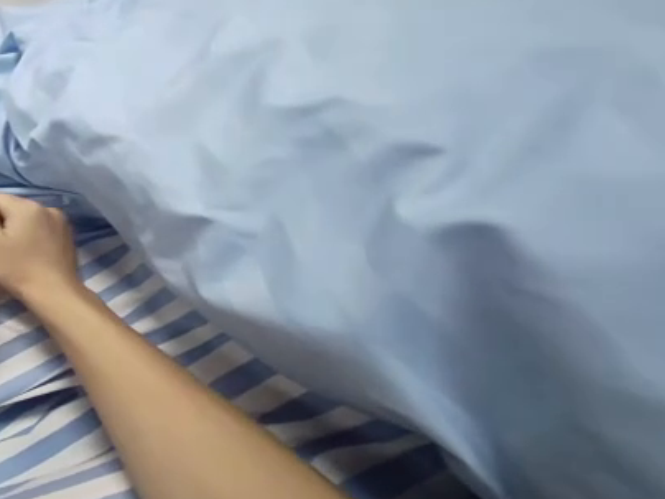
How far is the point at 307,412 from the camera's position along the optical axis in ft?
1.179

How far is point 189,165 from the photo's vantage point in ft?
0.897

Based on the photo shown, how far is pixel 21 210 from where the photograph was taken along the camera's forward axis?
0.311m

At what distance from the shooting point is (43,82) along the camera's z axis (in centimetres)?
31.8

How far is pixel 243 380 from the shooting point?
368mm

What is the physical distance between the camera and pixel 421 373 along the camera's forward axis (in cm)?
25.1
